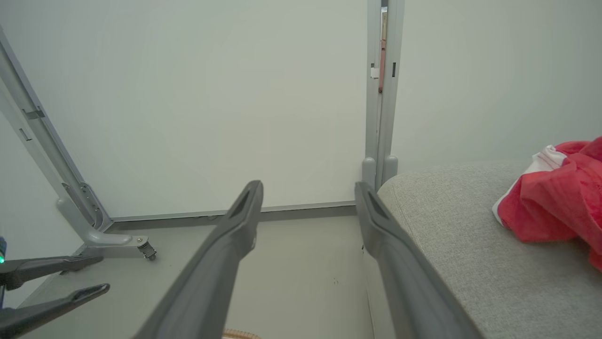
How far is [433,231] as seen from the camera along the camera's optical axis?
28.8cm

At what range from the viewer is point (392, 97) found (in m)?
0.623

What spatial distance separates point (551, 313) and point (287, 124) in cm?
60.0

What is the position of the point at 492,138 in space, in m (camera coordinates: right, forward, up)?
(0.562, 0.663, 0.089)

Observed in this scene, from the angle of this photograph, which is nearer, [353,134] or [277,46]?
[277,46]

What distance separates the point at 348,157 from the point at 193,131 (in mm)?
472

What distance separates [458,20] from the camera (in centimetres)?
53.2

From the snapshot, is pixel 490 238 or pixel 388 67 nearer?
pixel 490 238

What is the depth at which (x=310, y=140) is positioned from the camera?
0.686 meters

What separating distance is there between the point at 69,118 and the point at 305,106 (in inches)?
28.01

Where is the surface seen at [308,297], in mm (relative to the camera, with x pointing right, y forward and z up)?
(20, 580, -325)

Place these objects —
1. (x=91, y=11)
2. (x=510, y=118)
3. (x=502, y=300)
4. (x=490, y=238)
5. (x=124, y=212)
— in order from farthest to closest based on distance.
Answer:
(x=124, y=212), (x=510, y=118), (x=91, y=11), (x=490, y=238), (x=502, y=300)

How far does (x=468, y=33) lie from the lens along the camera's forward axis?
543 millimetres

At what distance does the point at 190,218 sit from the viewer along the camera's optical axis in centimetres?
92.3

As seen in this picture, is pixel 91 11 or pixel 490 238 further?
pixel 91 11

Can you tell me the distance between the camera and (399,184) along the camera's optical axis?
403 mm

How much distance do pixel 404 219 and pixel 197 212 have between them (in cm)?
71.6

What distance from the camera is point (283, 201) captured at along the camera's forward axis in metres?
0.790

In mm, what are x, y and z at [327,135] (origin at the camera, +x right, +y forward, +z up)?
(79, 678, 98)

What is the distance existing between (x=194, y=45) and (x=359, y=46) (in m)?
0.415

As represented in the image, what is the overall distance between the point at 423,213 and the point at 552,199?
0.480ft

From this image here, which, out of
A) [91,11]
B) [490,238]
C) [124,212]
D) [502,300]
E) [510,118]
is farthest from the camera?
[124,212]

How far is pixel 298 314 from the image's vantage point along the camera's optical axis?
543mm
